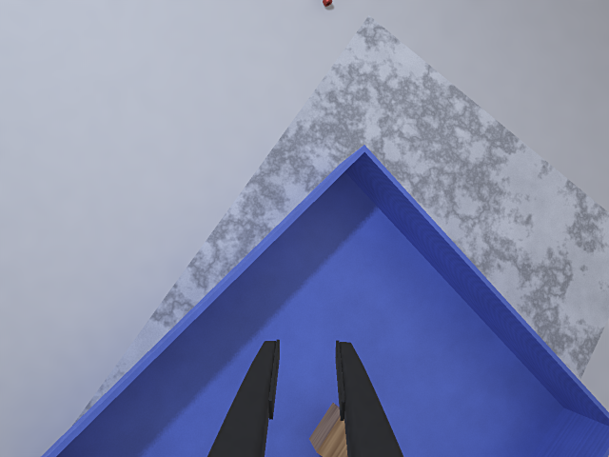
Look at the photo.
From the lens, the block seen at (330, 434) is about 28.7 centimeters away.
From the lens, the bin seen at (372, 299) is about 32.7 centimeters away.
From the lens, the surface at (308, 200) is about 27.0 centimeters away.
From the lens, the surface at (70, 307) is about 28.0 centimeters away.
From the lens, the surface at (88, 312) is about 28.2 centimeters away.
